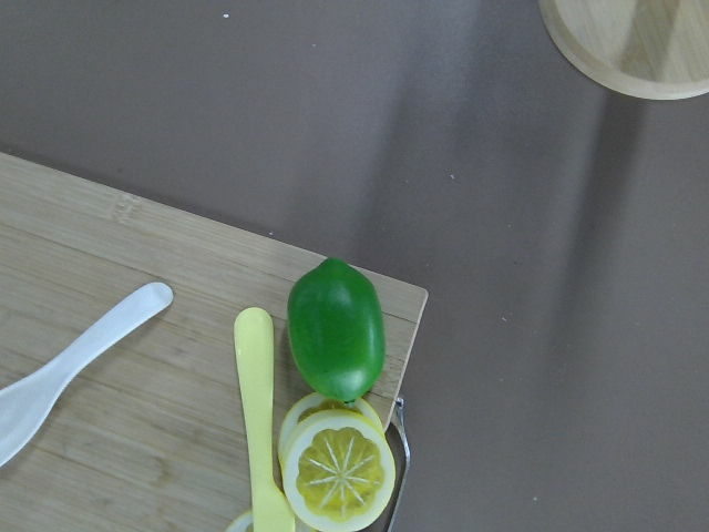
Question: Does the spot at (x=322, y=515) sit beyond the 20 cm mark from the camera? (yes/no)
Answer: yes

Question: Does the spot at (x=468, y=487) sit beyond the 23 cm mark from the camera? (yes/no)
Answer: yes

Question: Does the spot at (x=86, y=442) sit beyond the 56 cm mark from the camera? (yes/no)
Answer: no

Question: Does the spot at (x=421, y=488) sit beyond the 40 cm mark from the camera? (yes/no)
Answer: no

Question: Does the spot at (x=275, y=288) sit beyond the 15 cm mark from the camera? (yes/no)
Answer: yes

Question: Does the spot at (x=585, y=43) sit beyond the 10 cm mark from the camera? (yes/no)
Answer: yes

